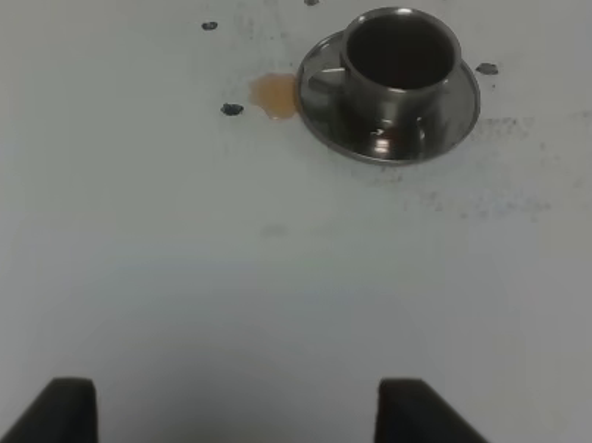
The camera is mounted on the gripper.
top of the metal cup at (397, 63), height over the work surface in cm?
4.7

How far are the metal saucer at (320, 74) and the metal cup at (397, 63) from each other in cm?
4.2

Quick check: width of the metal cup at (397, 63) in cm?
5.3

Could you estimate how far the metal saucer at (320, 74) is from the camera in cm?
45.1

